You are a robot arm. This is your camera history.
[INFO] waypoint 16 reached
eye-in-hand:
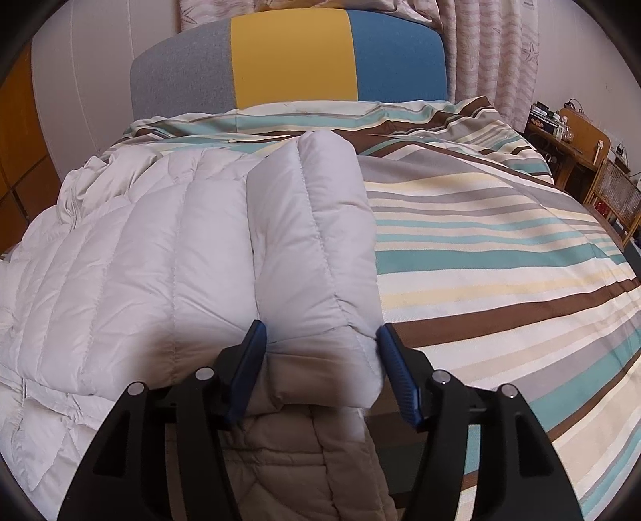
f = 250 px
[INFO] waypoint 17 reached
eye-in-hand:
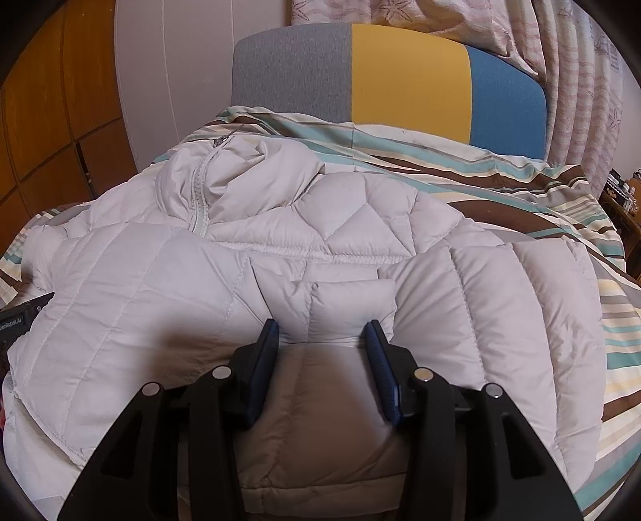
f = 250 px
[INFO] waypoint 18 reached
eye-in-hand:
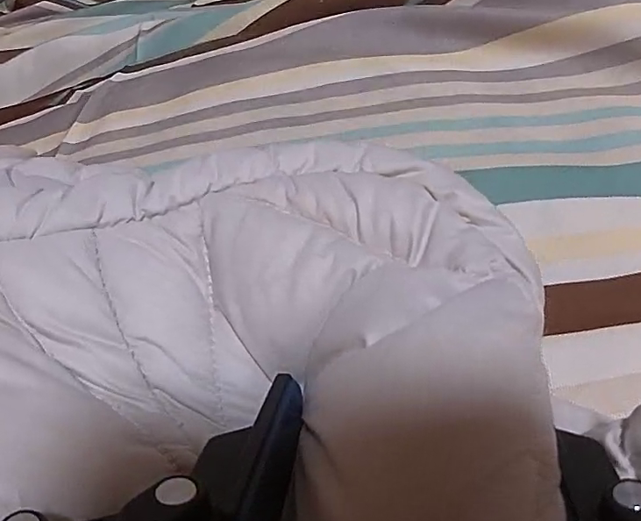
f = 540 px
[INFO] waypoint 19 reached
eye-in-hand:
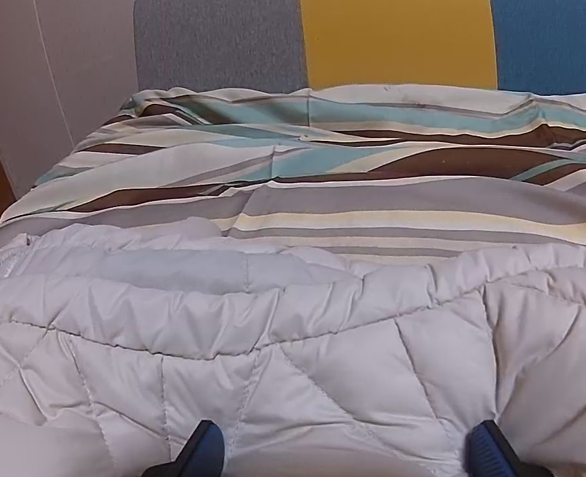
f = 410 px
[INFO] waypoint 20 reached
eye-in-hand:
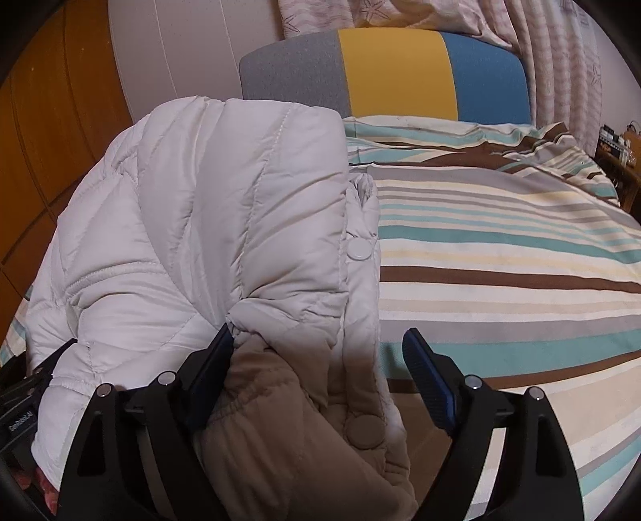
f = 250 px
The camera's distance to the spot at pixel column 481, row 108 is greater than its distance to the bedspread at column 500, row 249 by 42.1 centimeters.
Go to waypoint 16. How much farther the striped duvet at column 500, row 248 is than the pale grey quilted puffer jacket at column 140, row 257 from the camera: 5.5 centimeters.
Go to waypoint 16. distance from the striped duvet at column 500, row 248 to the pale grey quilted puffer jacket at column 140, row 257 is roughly 25.2 centimeters
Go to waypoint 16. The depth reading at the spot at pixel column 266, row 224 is 12.8 centimeters.
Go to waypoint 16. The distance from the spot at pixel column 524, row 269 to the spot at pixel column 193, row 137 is 69.5 centimeters.
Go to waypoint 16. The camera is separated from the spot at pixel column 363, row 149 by 24.5 centimeters.
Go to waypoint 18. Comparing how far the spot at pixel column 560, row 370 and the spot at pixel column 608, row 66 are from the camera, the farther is the spot at pixel column 608, row 66.
